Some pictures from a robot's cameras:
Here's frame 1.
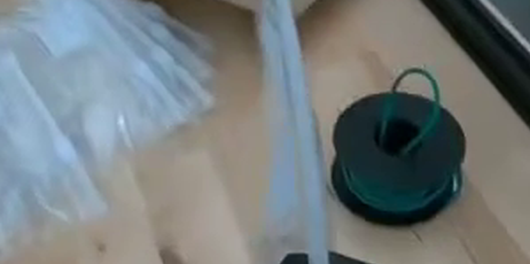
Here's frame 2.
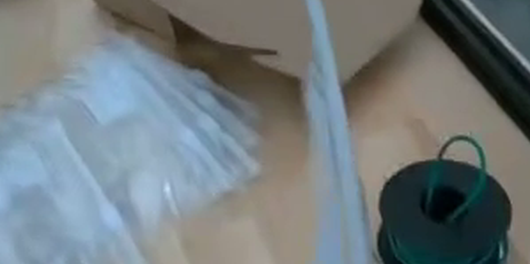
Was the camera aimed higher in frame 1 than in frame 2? no
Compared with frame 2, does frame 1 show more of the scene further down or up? down
